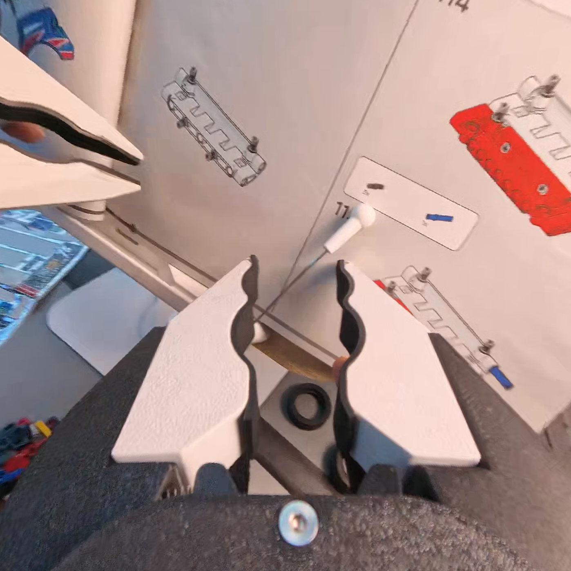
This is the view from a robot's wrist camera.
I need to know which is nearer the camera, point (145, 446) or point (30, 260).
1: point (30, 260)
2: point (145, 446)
2
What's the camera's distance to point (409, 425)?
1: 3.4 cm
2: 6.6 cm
2
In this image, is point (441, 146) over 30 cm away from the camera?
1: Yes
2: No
2
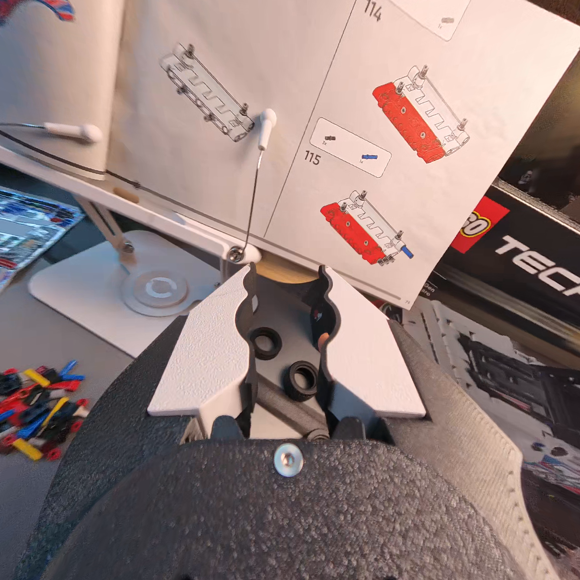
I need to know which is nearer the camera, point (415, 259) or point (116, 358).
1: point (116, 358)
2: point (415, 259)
2
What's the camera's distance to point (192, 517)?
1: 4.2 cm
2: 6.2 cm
1
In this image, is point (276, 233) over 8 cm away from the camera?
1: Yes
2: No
1
